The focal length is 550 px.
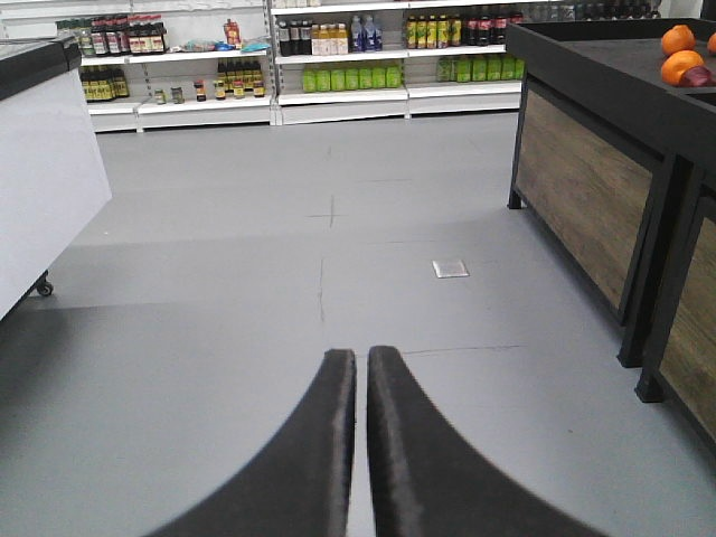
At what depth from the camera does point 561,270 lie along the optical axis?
6.594 feet

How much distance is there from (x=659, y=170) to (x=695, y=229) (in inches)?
7.84

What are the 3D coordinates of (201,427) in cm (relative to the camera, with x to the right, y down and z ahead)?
(-38.7, 44.8, 141.2)

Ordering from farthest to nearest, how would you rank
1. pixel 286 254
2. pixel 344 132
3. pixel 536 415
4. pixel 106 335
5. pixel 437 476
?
1. pixel 344 132
2. pixel 286 254
3. pixel 106 335
4. pixel 536 415
5. pixel 437 476

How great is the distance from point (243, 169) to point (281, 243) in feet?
3.276

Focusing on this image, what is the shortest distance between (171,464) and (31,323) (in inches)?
34.92

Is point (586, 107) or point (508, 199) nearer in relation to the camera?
point (586, 107)

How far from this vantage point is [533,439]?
1330 millimetres

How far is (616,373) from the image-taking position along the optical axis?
1519 mm

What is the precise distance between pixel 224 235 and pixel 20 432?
1142 millimetres

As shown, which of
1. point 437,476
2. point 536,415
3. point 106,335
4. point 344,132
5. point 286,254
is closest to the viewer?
point 437,476

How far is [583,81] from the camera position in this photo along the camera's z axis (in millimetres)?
1527

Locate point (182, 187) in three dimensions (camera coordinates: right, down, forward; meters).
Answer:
(-0.910, -0.337, 2.941)

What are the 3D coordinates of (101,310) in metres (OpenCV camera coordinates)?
(-0.868, 0.204, 1.914)

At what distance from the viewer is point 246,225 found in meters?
2.480

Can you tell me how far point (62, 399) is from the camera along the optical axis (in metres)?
1.526

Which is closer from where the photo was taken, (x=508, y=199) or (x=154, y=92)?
(x=508, y=199)

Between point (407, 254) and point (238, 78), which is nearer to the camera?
point (407, 254)

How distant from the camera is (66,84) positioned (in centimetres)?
164.7

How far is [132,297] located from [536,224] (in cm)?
162.7

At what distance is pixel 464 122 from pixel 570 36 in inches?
64.38

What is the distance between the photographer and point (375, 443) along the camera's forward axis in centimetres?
9.9

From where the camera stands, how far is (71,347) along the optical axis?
1735 millimetres
